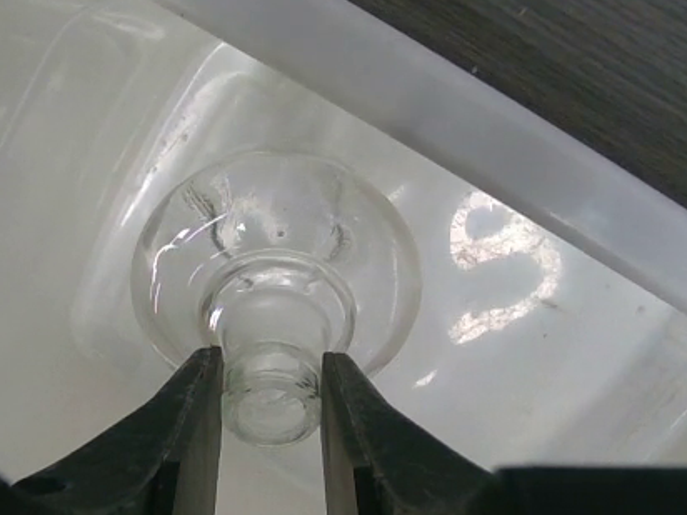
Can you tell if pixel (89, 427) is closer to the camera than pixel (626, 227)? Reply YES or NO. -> NO
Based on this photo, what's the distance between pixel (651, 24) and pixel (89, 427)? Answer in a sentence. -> A string stretched from pixel (651, 24) to pixel (89, 427) would measure 32.2 centimetres.
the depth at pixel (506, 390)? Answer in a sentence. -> The estimated depth of pixel (506, 390) from the camera is 32.3 centimetres.
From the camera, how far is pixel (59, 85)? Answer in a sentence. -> Pixel (59, 85) lies at roughly 16.3 centimetres from the camera.
